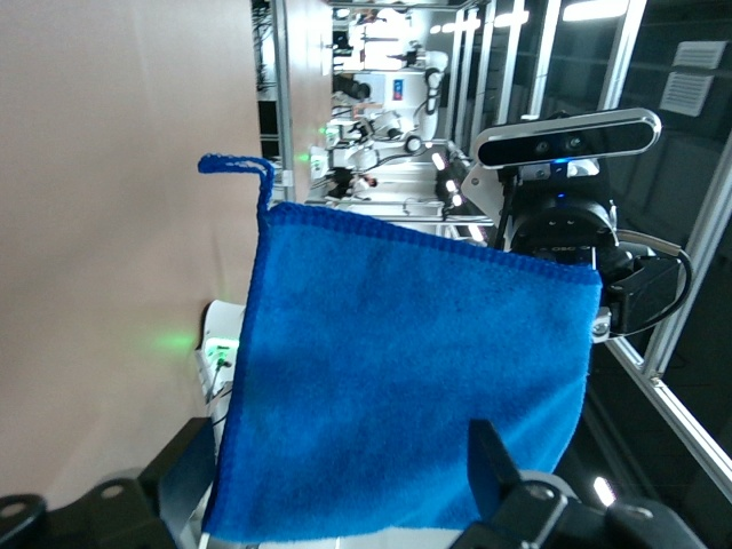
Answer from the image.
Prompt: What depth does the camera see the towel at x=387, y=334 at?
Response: Maybe 16.0 cm.

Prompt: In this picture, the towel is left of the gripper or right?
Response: Should be right.

